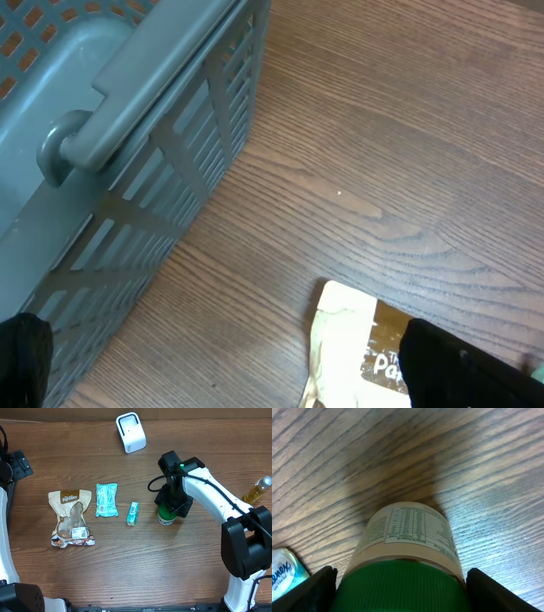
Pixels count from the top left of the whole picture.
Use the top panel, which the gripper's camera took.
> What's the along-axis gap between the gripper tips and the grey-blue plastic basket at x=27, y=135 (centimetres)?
30.7
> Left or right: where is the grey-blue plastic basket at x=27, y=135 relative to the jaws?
left
